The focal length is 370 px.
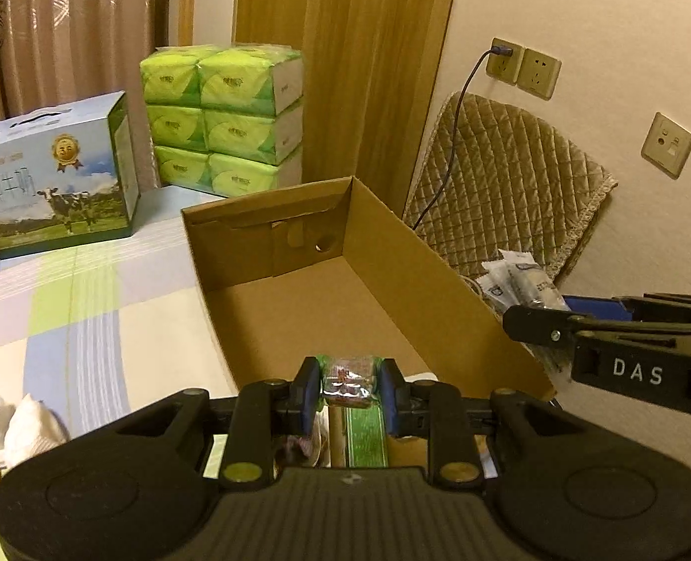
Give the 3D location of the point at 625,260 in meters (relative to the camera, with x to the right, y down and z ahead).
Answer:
(0.525, -0.036, 0.552)

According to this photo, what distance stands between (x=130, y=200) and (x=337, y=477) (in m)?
0.580

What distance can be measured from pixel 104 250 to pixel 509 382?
553 mm

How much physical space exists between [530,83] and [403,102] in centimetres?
30.6

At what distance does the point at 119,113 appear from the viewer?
426 millimetres

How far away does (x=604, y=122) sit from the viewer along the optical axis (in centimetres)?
50.2

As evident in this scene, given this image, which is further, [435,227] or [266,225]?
[435,227]

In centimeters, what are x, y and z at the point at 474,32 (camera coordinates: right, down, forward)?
(28.3, -55.3, 65.5)

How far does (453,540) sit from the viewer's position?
4.4 centimetres

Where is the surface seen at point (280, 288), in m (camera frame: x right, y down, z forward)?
(-0.082, 0.010, 0.466)

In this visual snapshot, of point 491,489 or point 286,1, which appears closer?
point 491,489

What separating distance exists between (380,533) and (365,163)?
0.870m

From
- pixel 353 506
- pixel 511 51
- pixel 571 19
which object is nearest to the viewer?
pixel 353 506

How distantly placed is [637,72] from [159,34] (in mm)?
1386

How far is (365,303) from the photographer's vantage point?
1.535 ft

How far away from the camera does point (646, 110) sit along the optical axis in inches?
16.72

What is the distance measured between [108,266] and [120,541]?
1.699 feet

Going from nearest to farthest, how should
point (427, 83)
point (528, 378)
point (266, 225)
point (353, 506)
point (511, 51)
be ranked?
point (353, 506), point (528, 378), point (266, 225), point (511, 51), point (427, 83)

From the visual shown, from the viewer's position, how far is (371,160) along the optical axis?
2.824 feet

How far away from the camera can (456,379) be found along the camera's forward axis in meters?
0.365

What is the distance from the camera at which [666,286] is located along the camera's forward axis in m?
0.486

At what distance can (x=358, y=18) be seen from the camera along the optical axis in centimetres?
58.7

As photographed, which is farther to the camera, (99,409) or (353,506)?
(99,409)
